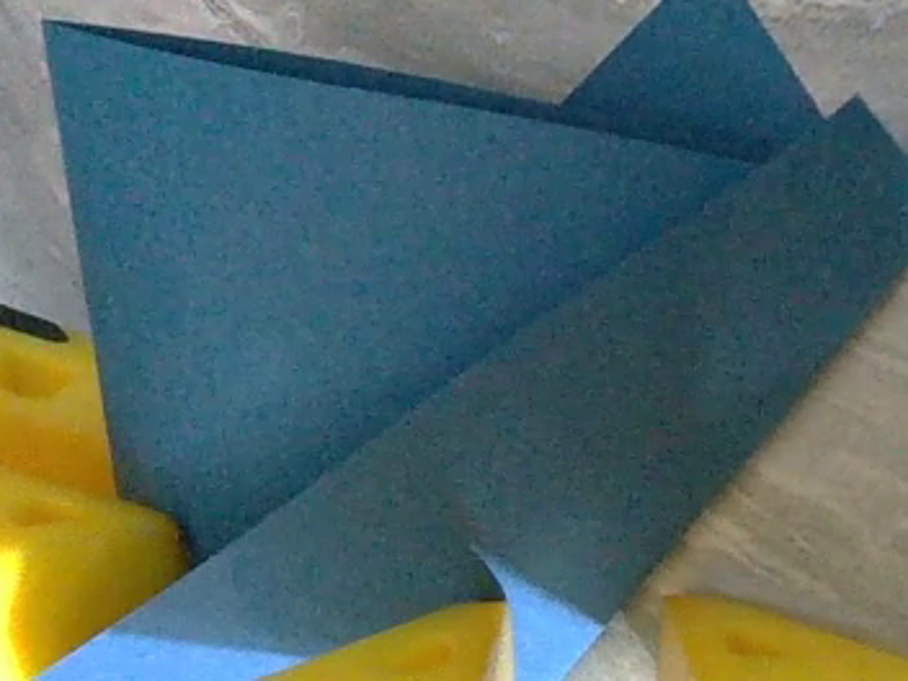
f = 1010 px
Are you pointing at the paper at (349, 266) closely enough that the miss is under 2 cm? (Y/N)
N.
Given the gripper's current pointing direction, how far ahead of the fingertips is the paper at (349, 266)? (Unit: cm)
1.3
